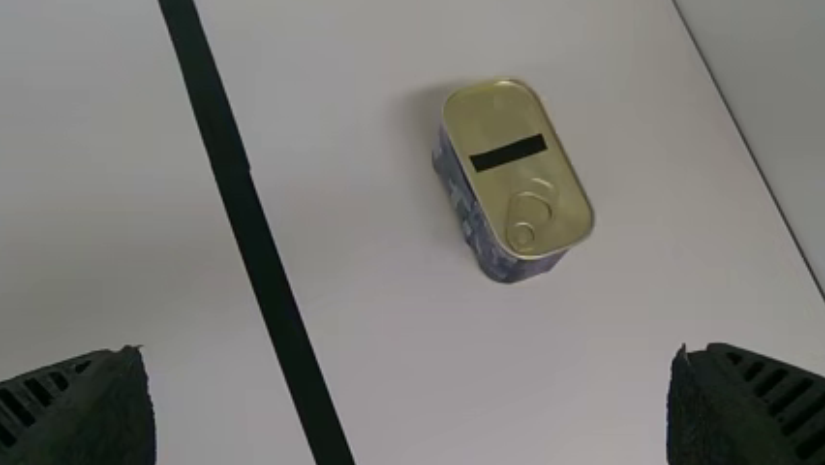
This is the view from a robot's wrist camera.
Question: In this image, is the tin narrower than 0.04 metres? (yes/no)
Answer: No

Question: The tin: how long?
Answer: 0.105 metres

